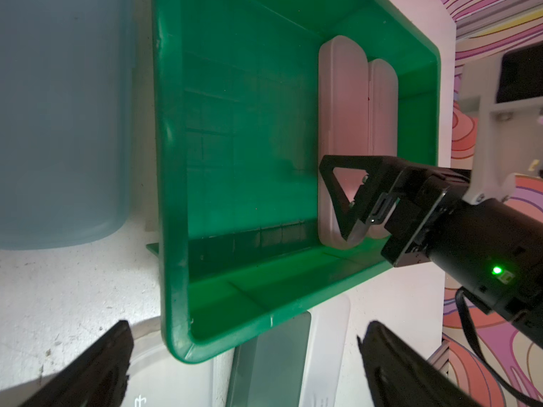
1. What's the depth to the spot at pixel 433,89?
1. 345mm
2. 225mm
1
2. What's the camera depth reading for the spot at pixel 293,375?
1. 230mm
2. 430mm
1
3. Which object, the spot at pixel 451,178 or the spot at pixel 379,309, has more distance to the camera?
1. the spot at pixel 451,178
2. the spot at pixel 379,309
2
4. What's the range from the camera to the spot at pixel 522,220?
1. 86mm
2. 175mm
2
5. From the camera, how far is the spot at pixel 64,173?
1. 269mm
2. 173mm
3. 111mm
3
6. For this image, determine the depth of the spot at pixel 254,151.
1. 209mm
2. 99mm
1
